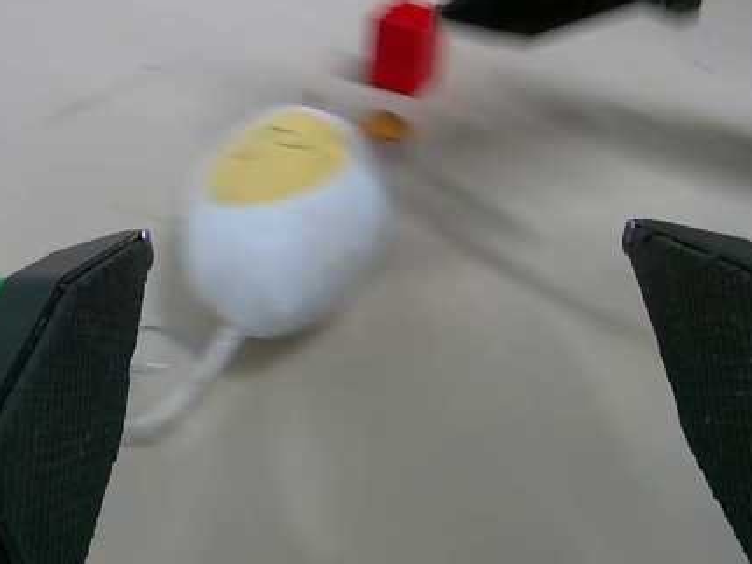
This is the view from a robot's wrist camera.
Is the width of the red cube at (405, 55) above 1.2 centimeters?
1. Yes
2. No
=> 1. Yes
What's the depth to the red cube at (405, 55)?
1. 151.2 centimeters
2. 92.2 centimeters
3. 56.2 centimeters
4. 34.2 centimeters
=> 4. 34.2 centimeters
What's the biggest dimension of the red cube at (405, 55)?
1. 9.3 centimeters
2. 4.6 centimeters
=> 2. 4.6 centimeters
